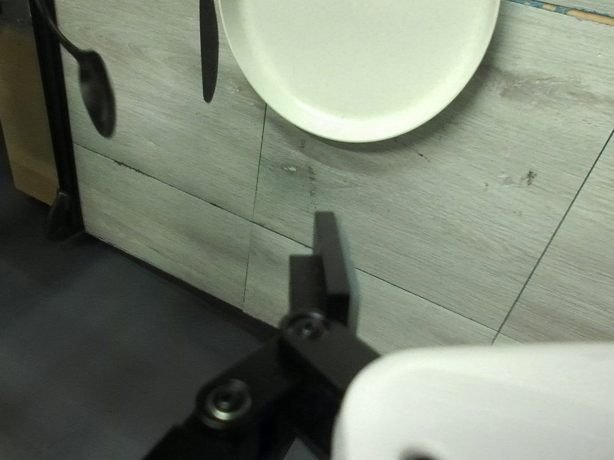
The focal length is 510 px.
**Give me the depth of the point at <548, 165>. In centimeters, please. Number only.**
45.0

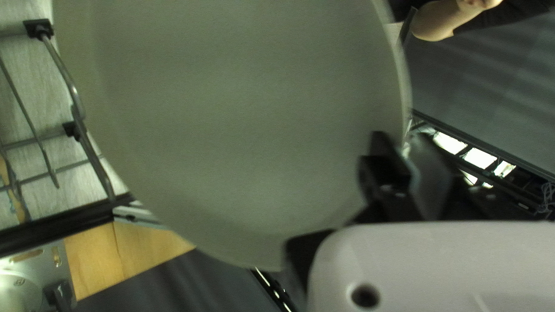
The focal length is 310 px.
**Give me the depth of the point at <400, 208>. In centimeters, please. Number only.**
10.7

